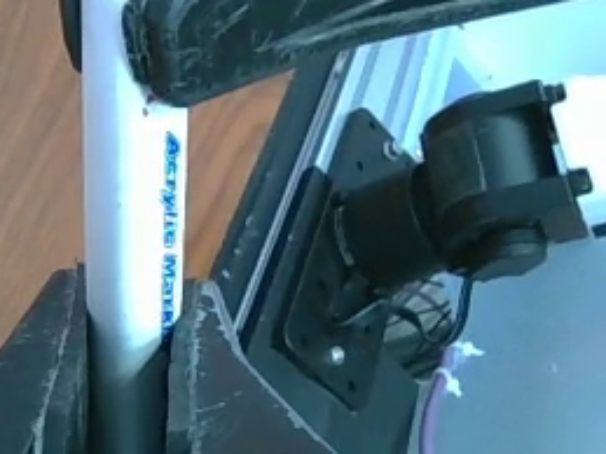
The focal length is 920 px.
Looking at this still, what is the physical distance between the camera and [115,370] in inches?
4.67

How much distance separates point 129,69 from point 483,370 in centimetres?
55.6

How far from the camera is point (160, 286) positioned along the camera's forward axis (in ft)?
0.375

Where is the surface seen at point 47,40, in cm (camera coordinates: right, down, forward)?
(-12.6, -9.2, 43.5)

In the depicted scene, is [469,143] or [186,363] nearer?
[186,363]

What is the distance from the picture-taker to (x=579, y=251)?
0.797m

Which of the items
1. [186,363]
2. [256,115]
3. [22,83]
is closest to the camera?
[186,363]

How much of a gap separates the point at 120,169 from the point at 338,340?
42.0 cm

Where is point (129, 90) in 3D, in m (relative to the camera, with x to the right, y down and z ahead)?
(-0.019, -0.015, 0.100)

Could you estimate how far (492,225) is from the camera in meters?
0.458

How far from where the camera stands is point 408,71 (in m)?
0.688

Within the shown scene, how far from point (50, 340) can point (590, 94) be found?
15.28 inches

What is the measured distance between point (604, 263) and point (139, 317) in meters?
0.765

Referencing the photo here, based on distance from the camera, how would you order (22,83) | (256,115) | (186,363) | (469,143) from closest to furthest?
1. (186,363)
2. (22,83)
3. (469,143)
4. (256,115)

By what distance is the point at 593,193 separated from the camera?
446 millimetres

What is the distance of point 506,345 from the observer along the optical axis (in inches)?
25.91

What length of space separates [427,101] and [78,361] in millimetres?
608

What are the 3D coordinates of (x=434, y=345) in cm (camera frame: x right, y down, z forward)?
(7.8, 7.1, 58.0)

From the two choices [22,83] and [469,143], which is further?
[469,143]

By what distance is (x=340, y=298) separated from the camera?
527mm

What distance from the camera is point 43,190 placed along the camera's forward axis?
406mm

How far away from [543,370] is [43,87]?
42.8cm
